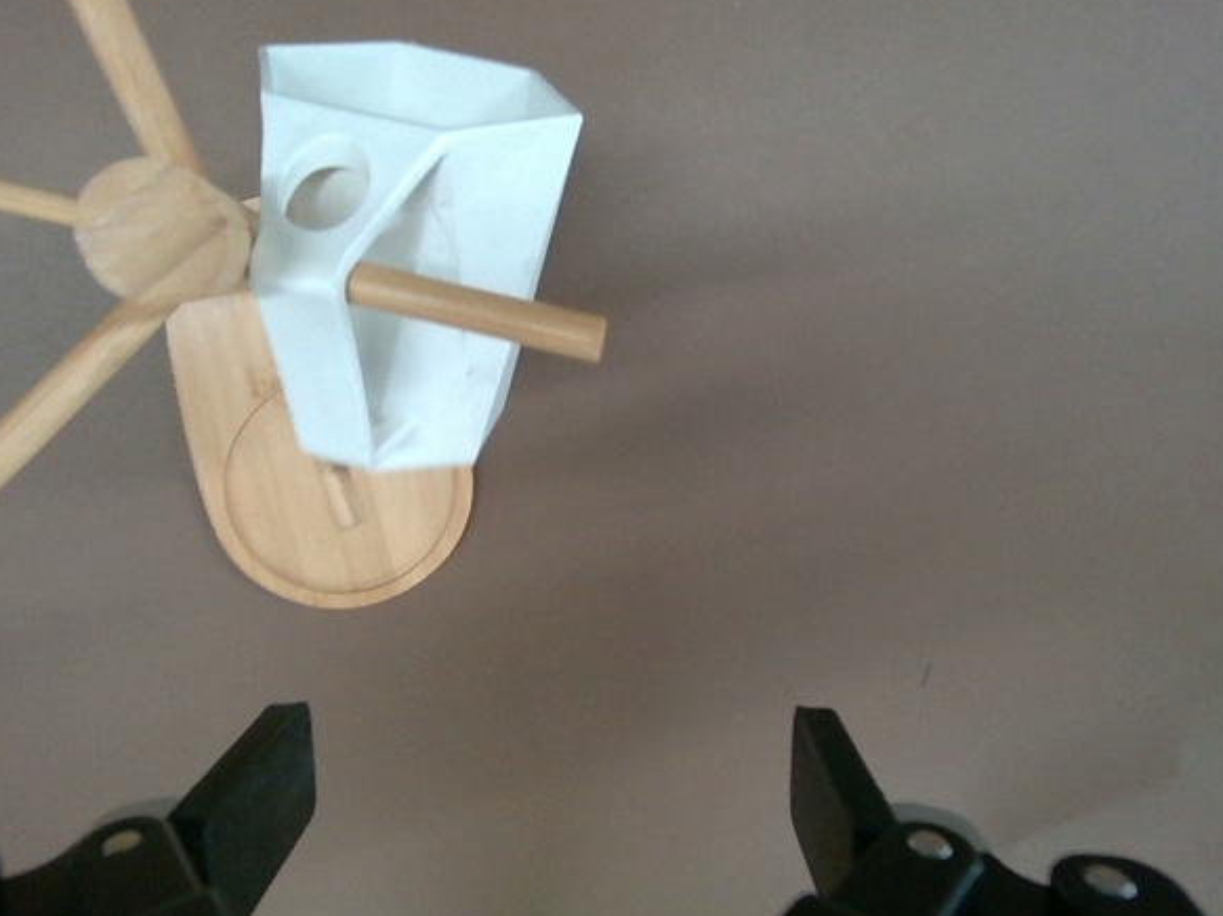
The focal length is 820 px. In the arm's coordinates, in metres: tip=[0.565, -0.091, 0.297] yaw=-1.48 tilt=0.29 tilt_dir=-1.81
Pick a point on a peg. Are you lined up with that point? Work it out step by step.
Peg: pixel (486, 309)
Where the gripper would land: (438, 473)
Gap right in the image: about -0.006 m (measured parallel to the ground, though from here the point appears right of the landing spot)
Gap up in the image: about 0.089 m
Image right, in the arm's axes = (cos(yaw), sin(yaw)) = (cos(-1.48), sin(-1.48)) = (0.091, -0.996)
Image up, in the arm's axes = (-sin(yaw), cos(yaw)) = (0.996, 0.091)
Move = gap right * image right + gap up * image up = -0.006 * (0.091, -0.996) + 0.089 * (0.996, 0.091) = (0.088, 0.014) m
Target = tip + move = (0.565, -0.091) + (0.088, 0.014) = (0.653, -0.077) m
Distance to move = sqrt(0.088^2 + 0.014^2) = 0.089 m
Lined up (within 0.02 m)? 0.089 >= 0.02, so no
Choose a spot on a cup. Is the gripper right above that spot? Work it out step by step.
Cup: pixel (421, 253)
Where the gripper would land: (438, 473)
Gap right in the image: about -0.018 m
Gap up in the image: about 0.102 m
Image right, in the arm's axes = (cos(yaw), sin(yaw)) = (cos(-1.48), sin(-1.48)) = (0.091, -0.996)
Image up, in the arm's axes = (-sin(yaw), cos(yaw)) = (0.996, 0.091)
Move = gap right * image right + gap up * image up = -0.018 * (0.091, -0.996) + 0.102 * (0.996, 0.091) = (0.100, 0.027) m
Target = tip + move = (0.565, -0.091) + (0.100, 0.027) = (0.665, -0.064) m
Distance to move = sqrt(0.100^2 + 0.027^2) = 0.104 m
Lined up (within 0.02 m)? 0.104 >= 0.02, so no
